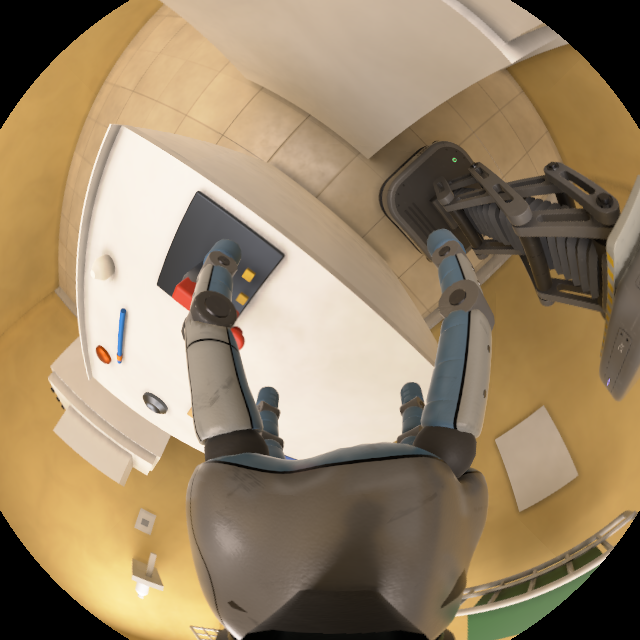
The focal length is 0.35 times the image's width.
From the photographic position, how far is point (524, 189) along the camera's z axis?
0.28 metres

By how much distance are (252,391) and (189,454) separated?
6.405 ft

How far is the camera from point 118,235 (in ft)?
0.72

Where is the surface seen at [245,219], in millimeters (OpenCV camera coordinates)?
(-81, -109, 218)

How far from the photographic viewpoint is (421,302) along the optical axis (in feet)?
4.01

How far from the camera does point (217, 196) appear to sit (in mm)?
203

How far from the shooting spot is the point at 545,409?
442 millimetres

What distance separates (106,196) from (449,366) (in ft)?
1.38

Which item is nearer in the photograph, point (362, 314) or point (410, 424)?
point (410, 424)

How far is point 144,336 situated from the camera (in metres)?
0.32

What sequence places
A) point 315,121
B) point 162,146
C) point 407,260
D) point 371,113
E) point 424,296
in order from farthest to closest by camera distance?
1. point 424,296
2. point 407,260
3. point 315,121
4. point 371,113
5. point 162,146

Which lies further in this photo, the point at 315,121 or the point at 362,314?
the point at 315,121

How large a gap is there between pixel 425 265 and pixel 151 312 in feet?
3.95

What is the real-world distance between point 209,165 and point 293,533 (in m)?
0.36

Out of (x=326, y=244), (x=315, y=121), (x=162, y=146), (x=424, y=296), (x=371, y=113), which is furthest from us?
(x=424, y=296)

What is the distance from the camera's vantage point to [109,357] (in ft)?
1.20

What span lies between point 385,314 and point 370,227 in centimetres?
85.7

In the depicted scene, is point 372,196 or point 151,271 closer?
point 151,271

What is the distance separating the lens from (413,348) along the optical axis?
302 mm

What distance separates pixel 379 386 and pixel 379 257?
0.75 meters

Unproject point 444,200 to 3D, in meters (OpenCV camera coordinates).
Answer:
(0.360, -0.346, 0.516)

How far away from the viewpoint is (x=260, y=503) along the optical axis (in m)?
0.03

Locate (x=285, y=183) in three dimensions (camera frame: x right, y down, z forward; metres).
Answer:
(-0.107, -0.422, 0.600)
